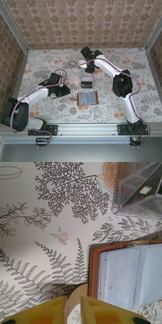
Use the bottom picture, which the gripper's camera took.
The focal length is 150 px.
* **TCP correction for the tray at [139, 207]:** Right: 2.8in, up: 1.6in
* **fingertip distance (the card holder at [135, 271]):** 5.2in
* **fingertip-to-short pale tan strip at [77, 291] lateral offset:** Right: 0.2in
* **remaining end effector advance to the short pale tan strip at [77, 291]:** 2.2in
